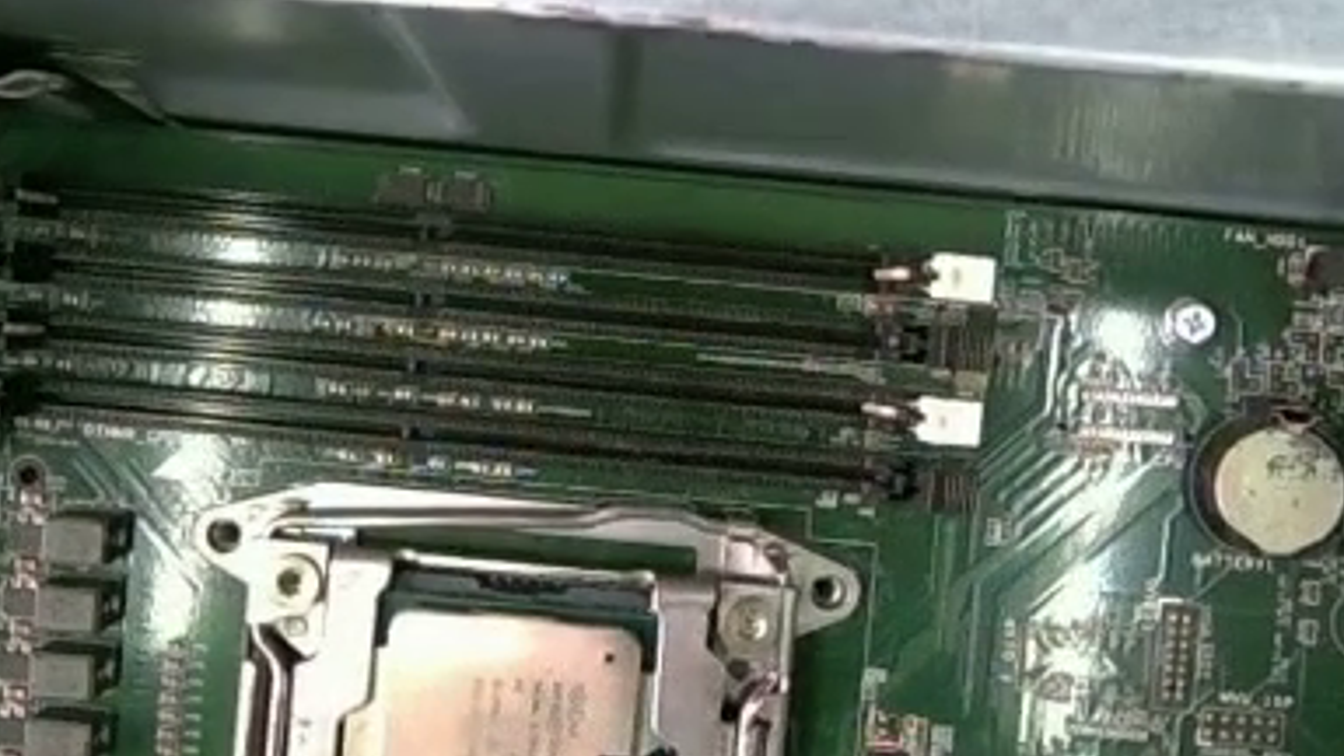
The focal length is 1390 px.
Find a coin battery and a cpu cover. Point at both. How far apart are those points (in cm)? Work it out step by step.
Coin battery: pixel (1268, 488), depth: about 20.8 cm
Cpu cover: pixel (288, 691), depth: about 21.1 cm
Gap in the image plane: about 15.2 cm
Depth gap = 21.1 - 20.8 = 0.3 cm
Total distance = sqrt(gap in the image plane^2 + depth gap^2) = sqrt(15.2^2 + 0.3^2) = 15.2 cm
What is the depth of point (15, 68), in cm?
19.1
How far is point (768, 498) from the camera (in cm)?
21.5
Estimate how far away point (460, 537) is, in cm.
21.4
